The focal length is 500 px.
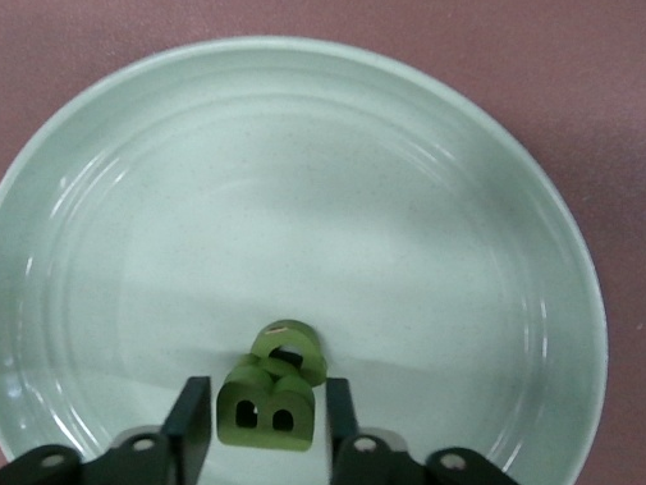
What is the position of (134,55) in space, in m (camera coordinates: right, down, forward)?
(-0.062, -0.062, 0.159)

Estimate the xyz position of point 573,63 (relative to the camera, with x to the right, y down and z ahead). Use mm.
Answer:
(76, -54, 153)

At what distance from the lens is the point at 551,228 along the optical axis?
14.1cm

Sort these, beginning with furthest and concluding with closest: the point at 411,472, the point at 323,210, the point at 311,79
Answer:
the point at 323,210 → the point at 311,79 → the point at 411,472

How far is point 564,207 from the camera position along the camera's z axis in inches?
5.32

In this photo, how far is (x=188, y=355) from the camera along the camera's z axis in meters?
0.179

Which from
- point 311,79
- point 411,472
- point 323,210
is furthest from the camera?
point 323,210

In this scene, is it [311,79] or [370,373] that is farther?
[370,373]

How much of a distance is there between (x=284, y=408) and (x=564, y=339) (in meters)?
0.088

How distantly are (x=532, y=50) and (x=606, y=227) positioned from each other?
61mm

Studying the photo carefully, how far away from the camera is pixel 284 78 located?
0.144 m

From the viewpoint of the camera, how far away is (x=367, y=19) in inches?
6.02

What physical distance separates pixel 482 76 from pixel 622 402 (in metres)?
0.123

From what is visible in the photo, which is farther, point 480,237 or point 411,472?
point 480,237

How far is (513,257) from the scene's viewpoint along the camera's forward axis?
159 mm

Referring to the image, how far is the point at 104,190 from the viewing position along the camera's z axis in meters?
0.161

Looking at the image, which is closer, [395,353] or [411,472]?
[411,472]

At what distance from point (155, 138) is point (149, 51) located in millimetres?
30

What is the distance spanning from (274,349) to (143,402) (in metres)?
0.059

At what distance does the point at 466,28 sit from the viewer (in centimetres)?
15.2

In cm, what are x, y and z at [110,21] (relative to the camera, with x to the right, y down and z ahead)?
(-6.9, -7.2, 15.7)

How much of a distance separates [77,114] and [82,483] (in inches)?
3.86

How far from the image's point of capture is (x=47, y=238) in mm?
162
